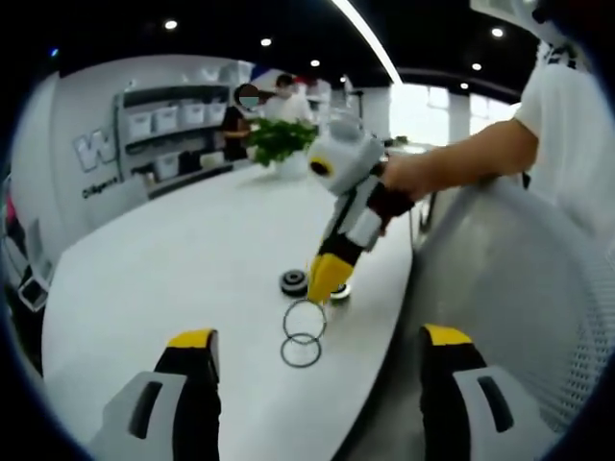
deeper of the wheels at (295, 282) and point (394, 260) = Point (394, 260).
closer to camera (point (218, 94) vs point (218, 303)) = Point (218, 303).
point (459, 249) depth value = 245 mm.
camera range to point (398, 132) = 4212 mm.
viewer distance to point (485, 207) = 210 mm.
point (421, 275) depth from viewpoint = 314 mm.
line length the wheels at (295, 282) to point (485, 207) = 289 mm.
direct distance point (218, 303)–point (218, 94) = 2895 mm.
